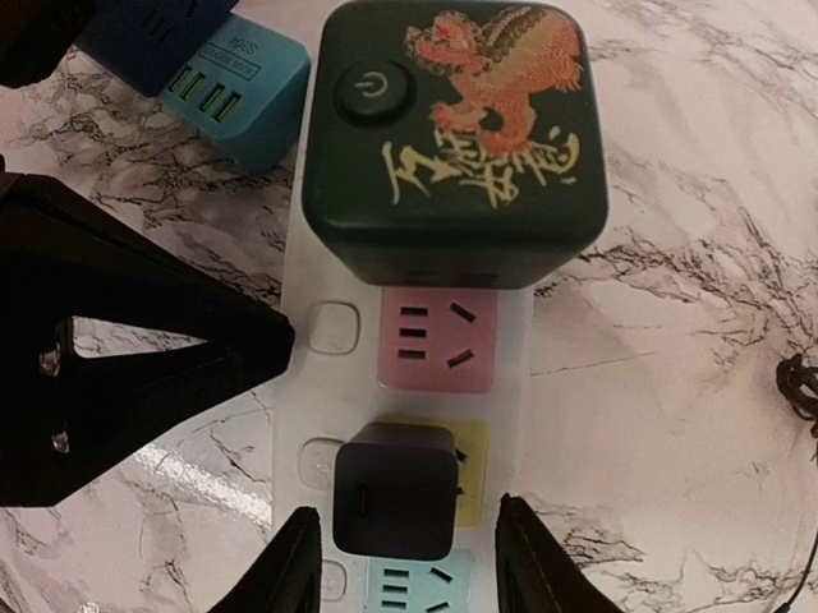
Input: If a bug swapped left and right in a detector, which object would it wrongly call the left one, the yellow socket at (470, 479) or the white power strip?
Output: The yellow socket.
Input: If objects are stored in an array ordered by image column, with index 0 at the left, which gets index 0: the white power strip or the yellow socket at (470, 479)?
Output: The white power strip.
